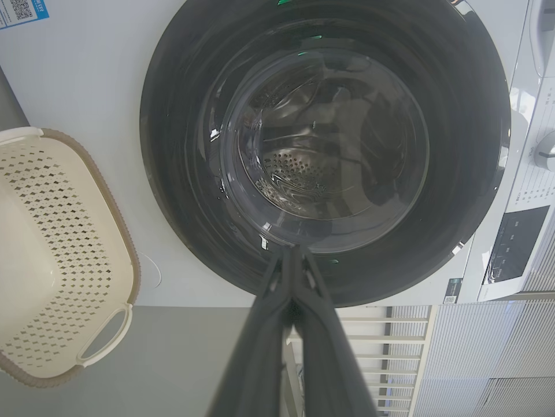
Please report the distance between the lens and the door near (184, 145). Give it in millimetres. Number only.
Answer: 369
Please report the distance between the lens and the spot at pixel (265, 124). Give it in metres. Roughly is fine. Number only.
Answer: 0.40
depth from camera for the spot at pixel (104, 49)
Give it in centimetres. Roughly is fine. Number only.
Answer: 35
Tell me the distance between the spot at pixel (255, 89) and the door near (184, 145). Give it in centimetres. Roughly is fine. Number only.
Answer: 12
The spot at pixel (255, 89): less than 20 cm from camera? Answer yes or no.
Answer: no
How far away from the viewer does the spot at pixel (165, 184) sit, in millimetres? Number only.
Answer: 391
